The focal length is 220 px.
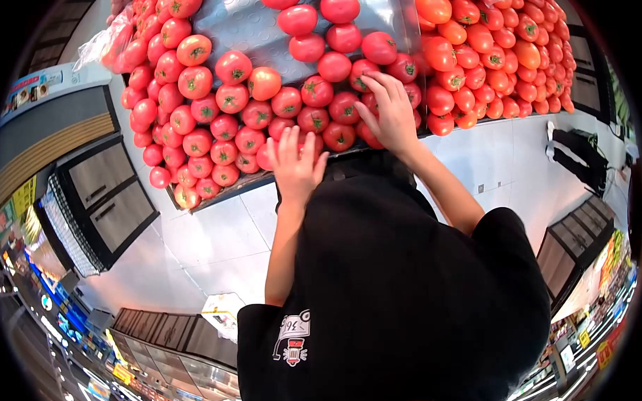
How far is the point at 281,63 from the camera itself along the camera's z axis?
1.232ft

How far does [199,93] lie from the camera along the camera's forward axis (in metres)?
0.330

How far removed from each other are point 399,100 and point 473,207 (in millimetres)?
241

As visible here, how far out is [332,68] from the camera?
34.9cm

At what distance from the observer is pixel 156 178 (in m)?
0.474

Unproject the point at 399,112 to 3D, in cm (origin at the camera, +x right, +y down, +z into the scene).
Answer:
(13.3, -15.2, 32.9)

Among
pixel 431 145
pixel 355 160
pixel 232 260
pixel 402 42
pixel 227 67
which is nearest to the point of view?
pixel 227 67

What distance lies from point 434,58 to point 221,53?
1.309 feet

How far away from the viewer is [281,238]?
46.4 centimetres

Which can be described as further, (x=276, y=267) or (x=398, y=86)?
(x=276, y=267)

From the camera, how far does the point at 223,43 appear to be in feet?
1.003

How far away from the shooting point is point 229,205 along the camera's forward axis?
156.8 cm

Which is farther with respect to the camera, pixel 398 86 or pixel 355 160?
pixel 355 160

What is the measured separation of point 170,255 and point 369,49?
2416mm

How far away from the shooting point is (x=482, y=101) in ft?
1.223

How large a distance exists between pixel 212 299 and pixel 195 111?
2.228 metres

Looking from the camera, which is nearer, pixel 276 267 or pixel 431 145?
pixel 276 267

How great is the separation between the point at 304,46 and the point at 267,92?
0.370ft

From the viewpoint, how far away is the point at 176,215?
5.091ft

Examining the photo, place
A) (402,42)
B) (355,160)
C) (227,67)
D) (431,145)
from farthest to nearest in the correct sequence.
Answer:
1. (431,145)
2. (355,160)
3. (402,42)
4. (227,67)

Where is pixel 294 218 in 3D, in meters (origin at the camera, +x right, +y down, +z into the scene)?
(-0.056, 0.037, 0.457)

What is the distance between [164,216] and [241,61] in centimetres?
186.2

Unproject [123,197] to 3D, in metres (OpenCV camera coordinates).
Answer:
(-1.615, -0.053, 1.206)
